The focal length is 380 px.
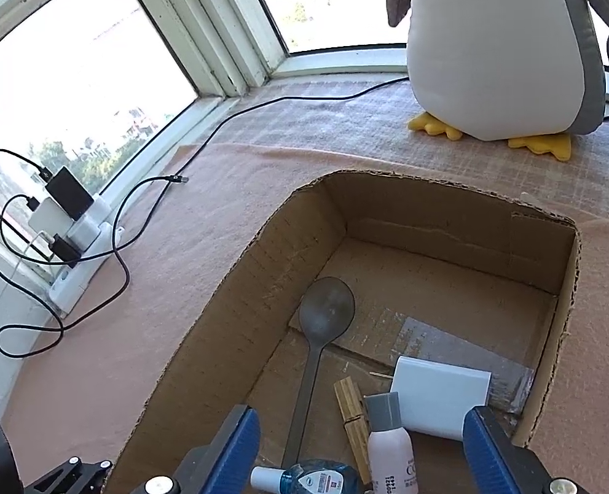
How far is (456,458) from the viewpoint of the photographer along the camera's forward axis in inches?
6.06

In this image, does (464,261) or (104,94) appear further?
(104,94)

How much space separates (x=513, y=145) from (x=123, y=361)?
39.2 cm

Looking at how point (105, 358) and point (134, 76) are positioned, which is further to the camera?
point (134, 76)

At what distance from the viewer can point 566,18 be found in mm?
188

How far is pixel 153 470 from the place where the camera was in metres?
0.183

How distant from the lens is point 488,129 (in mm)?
282

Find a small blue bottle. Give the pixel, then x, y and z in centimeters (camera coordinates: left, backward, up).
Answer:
[319, 485], at (-0.4, -15.7, -11.4)

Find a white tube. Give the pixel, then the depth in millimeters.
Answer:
(396, 469), 139 millimeters

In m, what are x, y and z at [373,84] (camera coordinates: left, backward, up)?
(-0.079, -0.441, 0.206)

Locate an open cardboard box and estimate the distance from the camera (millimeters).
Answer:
[236, 329], 222 millimeters

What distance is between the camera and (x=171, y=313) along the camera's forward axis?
319 mm

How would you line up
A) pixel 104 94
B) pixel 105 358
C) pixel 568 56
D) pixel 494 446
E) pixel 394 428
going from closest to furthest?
pixel 494 446 < pixel 394 428 < pixel 568 56 < pixel 105 358 < pixel 104 94

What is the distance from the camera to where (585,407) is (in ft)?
0.465

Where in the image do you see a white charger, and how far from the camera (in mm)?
(440, 393), 155 mm

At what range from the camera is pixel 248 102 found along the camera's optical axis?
55.6 cm

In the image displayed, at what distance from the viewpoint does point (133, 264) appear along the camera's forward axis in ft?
1.318

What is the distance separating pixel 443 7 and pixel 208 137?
378 mm

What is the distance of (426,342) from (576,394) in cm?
9.1

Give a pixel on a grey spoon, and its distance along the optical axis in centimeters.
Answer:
(327, 309), 22.7 centimeters

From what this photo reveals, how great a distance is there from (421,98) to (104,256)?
0.401 meters

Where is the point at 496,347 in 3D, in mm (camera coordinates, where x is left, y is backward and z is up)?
(-103, -181, -52)

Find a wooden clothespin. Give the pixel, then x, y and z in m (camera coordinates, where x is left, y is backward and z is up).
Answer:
(350, 418), at (-0.022, -0.181, -0.088)
